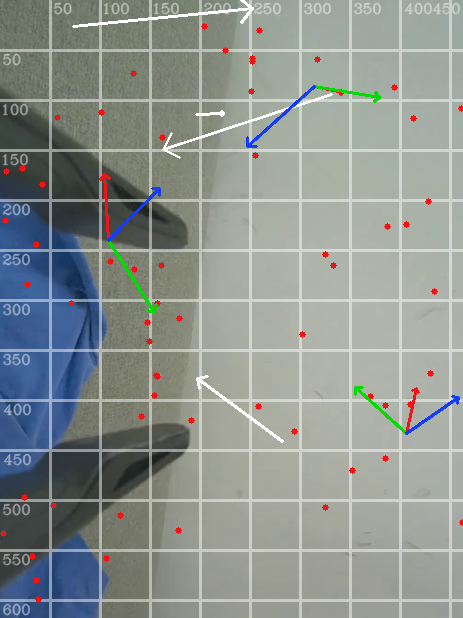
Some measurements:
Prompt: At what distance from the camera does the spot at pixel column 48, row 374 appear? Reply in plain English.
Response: In this image, the depth of the spot at pixel column 48, row 374 is roughly 10.5 inches.

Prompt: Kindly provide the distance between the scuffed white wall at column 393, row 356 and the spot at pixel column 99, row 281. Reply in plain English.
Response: The vector from the scuffed white wall at column 393, row 356 to the spot at pixel column 99, row 281 has a length of 13.2 inches.

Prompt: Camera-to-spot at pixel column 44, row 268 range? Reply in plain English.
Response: The distance from the camera to the spot at pixel column 44, row 268 is 10.4 inches.

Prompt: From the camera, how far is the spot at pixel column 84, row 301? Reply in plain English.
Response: The estimated depth of the spot at pixel column 84, row 301 from the camera is 11.0 inches.

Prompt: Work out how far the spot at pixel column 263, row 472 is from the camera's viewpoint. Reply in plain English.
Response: The spot at pixel column 263, row 472 is at a depth of 21.8 inches.

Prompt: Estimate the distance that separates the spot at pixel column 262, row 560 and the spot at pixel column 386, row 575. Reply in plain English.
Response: The distance of the spot at pixel column 262, row 560 from the spot at pixel column 386, row 575 is about 6.1 inches.

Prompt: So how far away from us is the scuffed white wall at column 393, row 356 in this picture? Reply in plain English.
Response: Seen from the camera, the scuffed white wall at column 393, row 356 lies at a depth of 19.6 inches.

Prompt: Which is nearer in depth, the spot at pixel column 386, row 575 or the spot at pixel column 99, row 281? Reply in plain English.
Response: Looking at the spot at pixel column 386, row 575 and the spot at pixel column 99, row 281, the camera sits closer to the spot at pixel column 99, row 281.

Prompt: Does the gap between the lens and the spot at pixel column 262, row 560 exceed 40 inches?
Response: No

